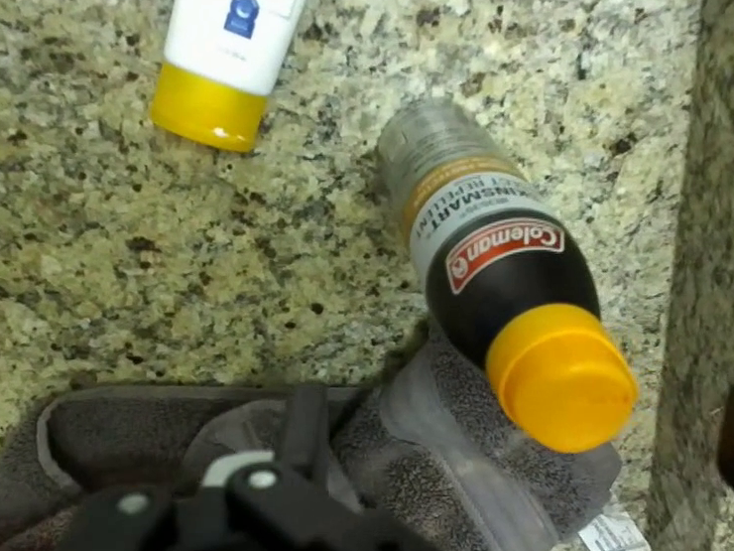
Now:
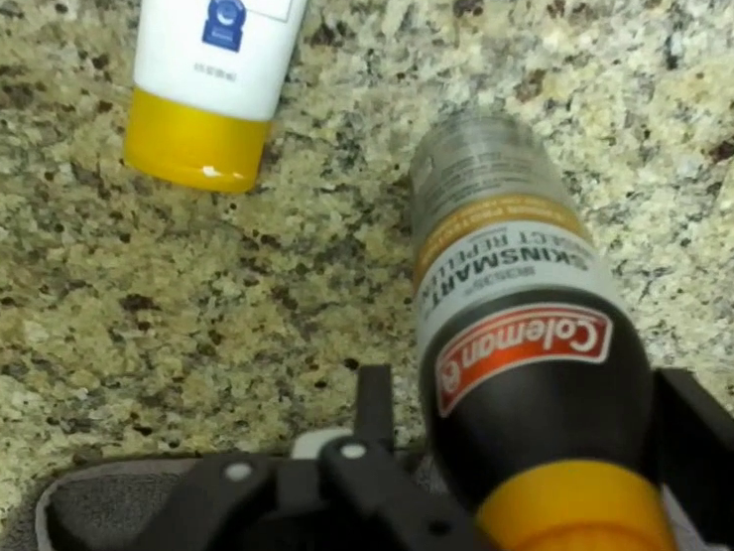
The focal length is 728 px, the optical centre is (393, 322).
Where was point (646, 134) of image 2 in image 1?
[561, 129]
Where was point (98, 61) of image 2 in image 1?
[131, 39]
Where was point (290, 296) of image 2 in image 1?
[270, 246]
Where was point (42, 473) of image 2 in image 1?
[41, 394]
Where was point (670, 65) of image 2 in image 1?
[580, 76]
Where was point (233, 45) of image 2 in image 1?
[247, 33]
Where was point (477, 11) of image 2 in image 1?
[434, 23]
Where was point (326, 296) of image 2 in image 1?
[300, 248]
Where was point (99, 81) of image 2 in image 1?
[130, 56]
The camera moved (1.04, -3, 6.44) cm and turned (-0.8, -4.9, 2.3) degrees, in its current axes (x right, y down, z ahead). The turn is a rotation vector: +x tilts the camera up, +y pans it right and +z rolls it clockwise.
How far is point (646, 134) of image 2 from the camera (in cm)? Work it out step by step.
Match in image 1: (561, 129)
Lens distortion: small
With the camera's turn undone = (561, 129) rotated by (0.8, 4.9, -2.3) degrees = (620, 105)
Shift in y = 105 - 134 = -29 px
Pixels from centre = 105 - 322 = -217 px
Depth = (focal length * move down - pixels from centre * move ahead) / shift = (728 * (-3) - (-217) * 6.44) / (-29) = (-2184 - (-1397.48)) / (-29) = -786.52 / (-29) = 27.1 cm
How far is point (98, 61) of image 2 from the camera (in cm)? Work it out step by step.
Match in image 1: (131, 39)
Lens distortion: small
With the camera's turn undone = (131, 39) rotated by (0.8, 4.9, -2.3) degrees = (187, 44)
Shift in x = 187 - 98 = 89 px
Pixels from centre = 187 - 393 = -206 px
Depth = (focal length * move right - pixels from centre * move ahead) / shift = (728 * 1.04 - (-206) * 6.44) / 89 = (757.12 - (-1326.64)) / 89 = 2083.76 / 89 = 23.4 cm
